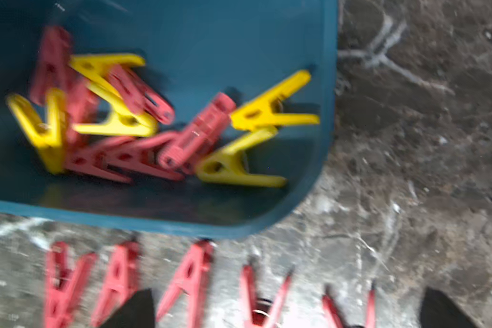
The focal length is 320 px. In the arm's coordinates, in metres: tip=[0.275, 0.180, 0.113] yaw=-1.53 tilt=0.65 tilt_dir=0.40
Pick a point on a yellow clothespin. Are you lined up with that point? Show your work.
Yellow clothespin: pixel (221, 168)
Going straight down, the gripper lands at: (330, 234)
Gap right in the image ≈ -0.068 m
Gap up in the image ≈ 0.036 m
Image right, in the arm's axes = (cos(yaw), sin(yaw)) = (cos(-1.53), sin(-1.53)) = (0.041, -0.999)
Image up, in the arm's axes = (-sin(yaw), cos(yaw)) = (0.999, 0.041)
Move = gap right × image right + gap up × image up = -0.068 × (0.041, -0.999) + 0.036 × (0.999, 0.041) = (0.033, 0.069) m
New position = tip + move = (0.275, 0.180) + (0.033, 0.069) = (0.308, 0.249) m
Distance to move = √(0.033² + 0.069²) = 0.076 m
Lined up (within 0.02 m)? 0.076 ≥ 0.02, so no
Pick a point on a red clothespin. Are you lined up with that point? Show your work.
Red clothespin: pixel (189, 279)
Going straight down, the gripper lands at: (330, 234)
Gap right in the image ≈ -0.086 m
Gap up in the image ≈ -0.030 m
Image right, in the arm's axes = (cos(yaw), sin(yaw)) = (cos(-1.53), sin(-1.53)) = (0.041, -0.999)
Image up, in the arm's axes = (-sin(yaw), cos(yaw)) = (0.999, 0.041)
Move = gap right × image right + gap up × image up = -0.086 × (0.041, -0.999) + (-0.030) × (0.999, 0.041) = (-0.033, 0.085) m
New position = tip + move = (0.275, 0.180) + (-0.033, 0.085) = (0.242, 0.265) m
Distance to move = √((-0.033)² + 0.085²) = 0.091 m
Lined up (within 0.02 m)? 0.091 ≥ 0.02, so no
